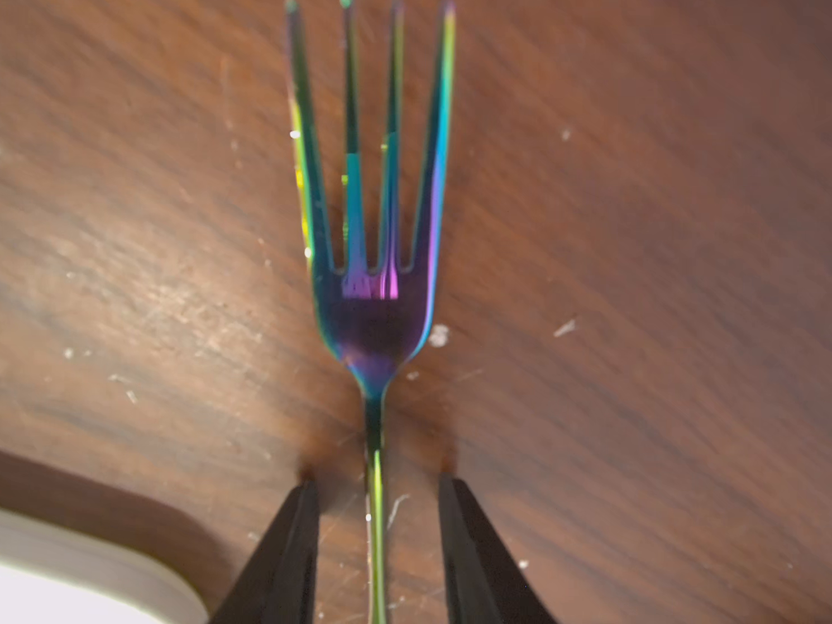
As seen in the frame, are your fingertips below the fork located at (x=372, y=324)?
yes
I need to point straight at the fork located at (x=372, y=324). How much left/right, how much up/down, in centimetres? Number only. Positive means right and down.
[0.1, -4.8]
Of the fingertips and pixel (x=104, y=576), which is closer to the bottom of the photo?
pixel (x=104, y=576)
